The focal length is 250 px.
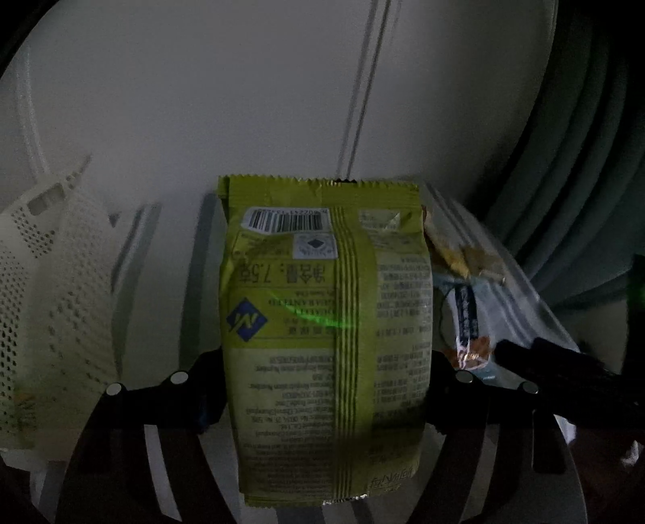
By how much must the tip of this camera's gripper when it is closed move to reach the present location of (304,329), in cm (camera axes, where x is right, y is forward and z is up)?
(-0.5, -5.8, 1.6)

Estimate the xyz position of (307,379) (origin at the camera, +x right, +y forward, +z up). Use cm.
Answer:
(-0.4, 7.1, -3.5)

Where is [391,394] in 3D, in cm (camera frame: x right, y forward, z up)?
(2.3, 7.3, -4.3)

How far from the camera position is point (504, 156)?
0.400 meters

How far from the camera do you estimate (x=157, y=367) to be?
0.146 m

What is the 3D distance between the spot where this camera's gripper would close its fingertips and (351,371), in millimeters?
59

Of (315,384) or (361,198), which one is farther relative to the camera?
(361,198)

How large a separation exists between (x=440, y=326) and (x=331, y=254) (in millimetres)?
169

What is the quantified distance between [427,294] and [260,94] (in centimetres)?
25.8

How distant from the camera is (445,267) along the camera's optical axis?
0.225 metres

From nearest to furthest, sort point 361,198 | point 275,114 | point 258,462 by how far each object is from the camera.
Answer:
point 258,462
point 361,198
point 275,114

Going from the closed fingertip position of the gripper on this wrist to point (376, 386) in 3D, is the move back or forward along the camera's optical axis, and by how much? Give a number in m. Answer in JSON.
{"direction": "back", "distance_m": 0.058}

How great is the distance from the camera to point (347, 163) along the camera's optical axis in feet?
1.023

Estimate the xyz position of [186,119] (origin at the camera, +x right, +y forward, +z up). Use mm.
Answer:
(-145, 203, 157)

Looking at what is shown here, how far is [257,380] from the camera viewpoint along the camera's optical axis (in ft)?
0.227

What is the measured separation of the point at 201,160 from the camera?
0.244m

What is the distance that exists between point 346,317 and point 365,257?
20mm

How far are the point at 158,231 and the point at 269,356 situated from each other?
22.4 centimetres

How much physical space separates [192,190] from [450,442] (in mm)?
322

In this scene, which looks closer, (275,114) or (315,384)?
(315,384)

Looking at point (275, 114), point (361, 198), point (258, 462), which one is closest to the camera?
point (258, 462)

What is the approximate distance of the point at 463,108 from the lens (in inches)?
11.52

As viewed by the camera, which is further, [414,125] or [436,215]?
[436,215]

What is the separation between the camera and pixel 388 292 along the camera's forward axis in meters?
0.077

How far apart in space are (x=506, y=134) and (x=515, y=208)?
0.526ft

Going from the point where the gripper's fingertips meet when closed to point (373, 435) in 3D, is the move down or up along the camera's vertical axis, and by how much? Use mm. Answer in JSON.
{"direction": "down", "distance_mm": 24}

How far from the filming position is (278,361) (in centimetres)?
7.1
